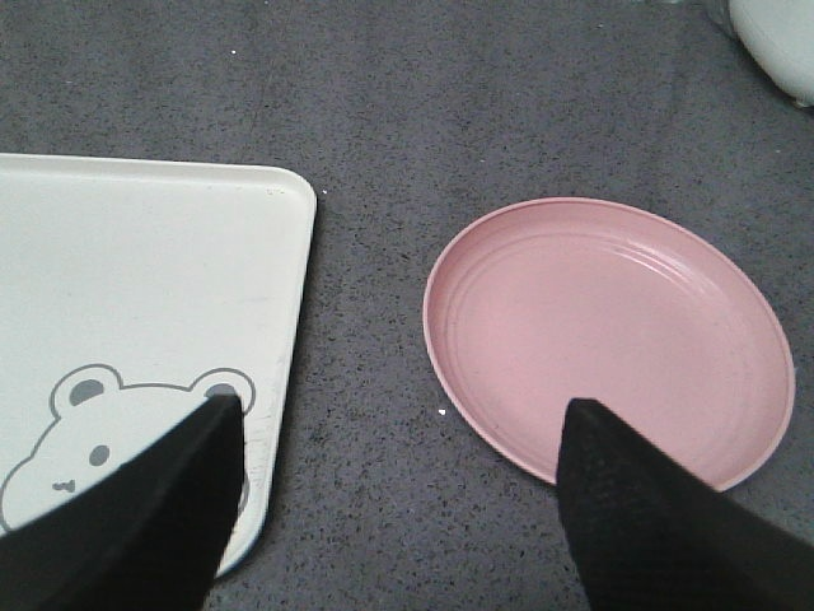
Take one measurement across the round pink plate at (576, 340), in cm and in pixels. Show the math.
True span ≈ 19.5 cm
Opposite edges: (425, 333), (788, 350)
Span in the image = sqrt((788 - 425)^2 + (350 - 333)^2) = 363 px
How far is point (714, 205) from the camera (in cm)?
45.3
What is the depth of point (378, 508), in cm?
30.4
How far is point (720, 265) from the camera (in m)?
0.38
